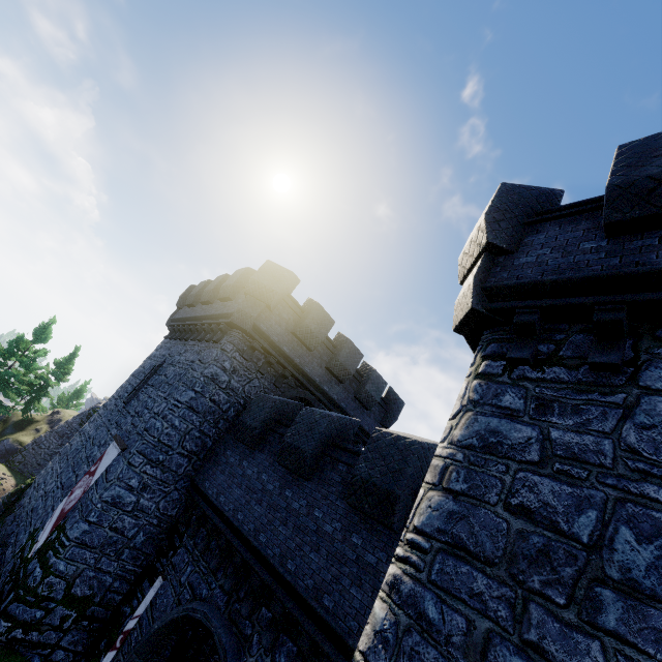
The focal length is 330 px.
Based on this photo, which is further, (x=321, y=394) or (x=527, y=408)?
(x=321, y=394)

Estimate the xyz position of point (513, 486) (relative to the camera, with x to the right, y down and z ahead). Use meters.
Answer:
(2.19, 1.86, 3.96)

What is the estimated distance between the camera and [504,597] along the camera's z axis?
11.0 feet

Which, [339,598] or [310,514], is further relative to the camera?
[310,514]

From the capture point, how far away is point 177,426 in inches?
474

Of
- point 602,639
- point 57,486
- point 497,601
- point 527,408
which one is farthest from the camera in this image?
point 57,486

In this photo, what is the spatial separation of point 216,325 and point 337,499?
974 cm

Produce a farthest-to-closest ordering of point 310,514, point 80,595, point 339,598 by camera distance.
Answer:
point 80,595 > point 310,514 > point 339,598

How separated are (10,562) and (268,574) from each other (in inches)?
408

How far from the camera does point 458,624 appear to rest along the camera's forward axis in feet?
11.2

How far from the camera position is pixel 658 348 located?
404 cm

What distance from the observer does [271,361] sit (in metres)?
14.2

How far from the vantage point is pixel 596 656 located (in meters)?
2.77

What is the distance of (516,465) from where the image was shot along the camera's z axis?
4.09 meters

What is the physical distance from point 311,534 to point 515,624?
17.8ft

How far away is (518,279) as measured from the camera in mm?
5520

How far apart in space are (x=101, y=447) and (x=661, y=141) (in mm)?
18640

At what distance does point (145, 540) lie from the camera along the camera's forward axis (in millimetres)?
11375

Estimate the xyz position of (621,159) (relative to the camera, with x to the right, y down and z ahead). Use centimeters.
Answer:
(457, -270, 522)

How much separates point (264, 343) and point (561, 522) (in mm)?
11715

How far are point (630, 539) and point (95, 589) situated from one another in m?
14.1

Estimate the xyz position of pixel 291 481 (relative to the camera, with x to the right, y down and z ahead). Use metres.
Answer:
(-1.11, 4.21, 9.26)

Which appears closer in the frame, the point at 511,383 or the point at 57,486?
the point at 511,383
